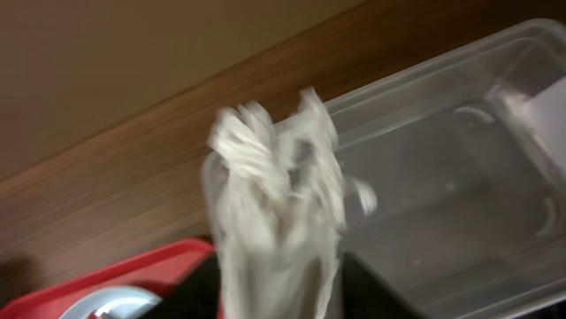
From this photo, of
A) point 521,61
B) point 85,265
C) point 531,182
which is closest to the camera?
point 521,61

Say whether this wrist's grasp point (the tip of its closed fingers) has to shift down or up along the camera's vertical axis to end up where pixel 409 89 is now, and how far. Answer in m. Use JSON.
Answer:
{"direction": "up", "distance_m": 0.097}

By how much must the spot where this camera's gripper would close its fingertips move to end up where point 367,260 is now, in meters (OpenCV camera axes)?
(0.089, 0.069, 0.195)

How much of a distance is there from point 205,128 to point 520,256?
1.198ft

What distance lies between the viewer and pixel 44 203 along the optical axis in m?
0.380

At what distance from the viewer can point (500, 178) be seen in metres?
0.291

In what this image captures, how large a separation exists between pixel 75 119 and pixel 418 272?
437 millimetres

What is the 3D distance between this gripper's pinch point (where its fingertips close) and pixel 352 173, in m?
0.239

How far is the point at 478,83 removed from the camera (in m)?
0.303

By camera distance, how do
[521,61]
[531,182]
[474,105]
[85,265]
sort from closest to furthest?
[521,61], [531,182], [474,105], [85,265]

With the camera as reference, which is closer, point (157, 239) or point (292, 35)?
point (157, 239)

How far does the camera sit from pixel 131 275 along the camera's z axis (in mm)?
327

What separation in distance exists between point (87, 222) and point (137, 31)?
0.243 m

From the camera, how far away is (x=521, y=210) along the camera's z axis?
28.0cm

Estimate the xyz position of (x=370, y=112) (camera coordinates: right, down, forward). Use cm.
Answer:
(8.9, -4.5, 28.1)

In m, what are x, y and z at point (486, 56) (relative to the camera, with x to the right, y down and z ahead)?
(0.178, -0.088, 0.245)

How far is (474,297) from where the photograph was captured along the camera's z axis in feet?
0.873

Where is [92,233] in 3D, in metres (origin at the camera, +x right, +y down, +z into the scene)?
(-0.234, 0.093, 0.355)

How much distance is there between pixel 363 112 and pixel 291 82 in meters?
0.128

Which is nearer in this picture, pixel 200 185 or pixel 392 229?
pixel 392 229

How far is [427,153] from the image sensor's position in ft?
1.020

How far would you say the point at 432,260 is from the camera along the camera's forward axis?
28.1 centimetres

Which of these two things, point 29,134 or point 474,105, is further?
point 29,134

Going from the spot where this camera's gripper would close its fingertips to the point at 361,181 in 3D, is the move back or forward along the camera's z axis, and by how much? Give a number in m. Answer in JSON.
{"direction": "forward", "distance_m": 0.220}

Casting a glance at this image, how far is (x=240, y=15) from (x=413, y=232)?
301 mm

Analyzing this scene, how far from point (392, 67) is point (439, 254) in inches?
8.65

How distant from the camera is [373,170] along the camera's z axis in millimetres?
316
